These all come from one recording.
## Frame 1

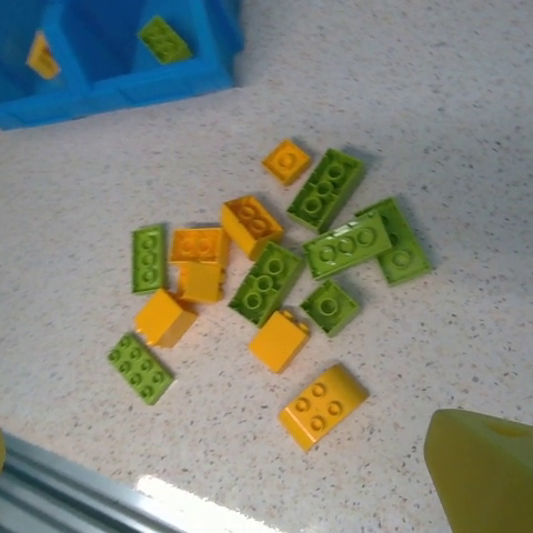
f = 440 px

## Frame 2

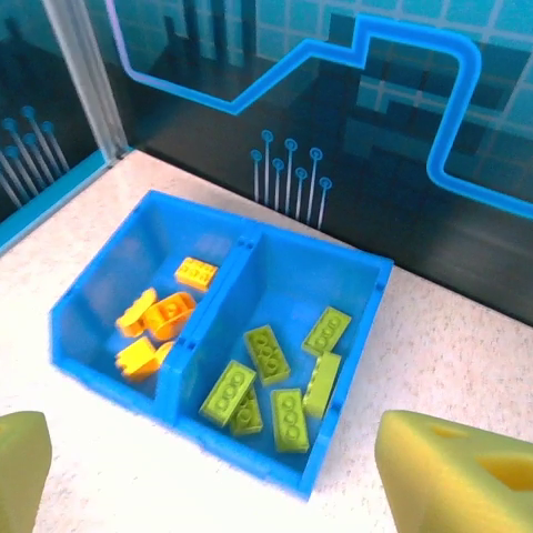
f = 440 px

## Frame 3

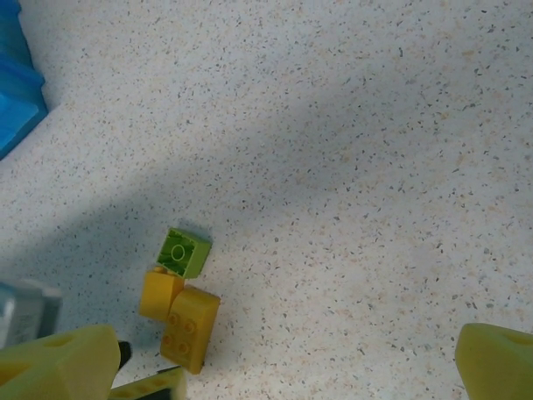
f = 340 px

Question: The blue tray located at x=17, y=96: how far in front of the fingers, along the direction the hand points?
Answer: 0.307 m

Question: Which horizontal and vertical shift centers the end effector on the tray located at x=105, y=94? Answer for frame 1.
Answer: left by 0.105 m, up by 0.038 m

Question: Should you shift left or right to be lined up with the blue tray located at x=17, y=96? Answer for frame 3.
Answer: left

